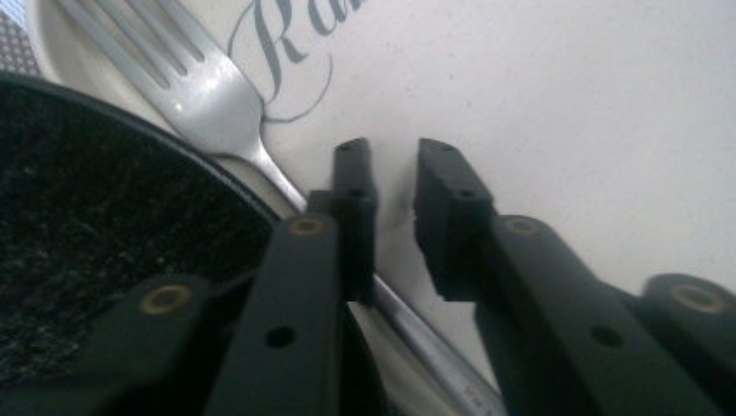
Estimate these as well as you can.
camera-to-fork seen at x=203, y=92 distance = 10.3 centimeters
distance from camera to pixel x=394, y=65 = 11.0 centimeters
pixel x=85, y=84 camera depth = 9.5 centimeters
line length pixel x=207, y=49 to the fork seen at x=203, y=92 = 1.2 centimeters
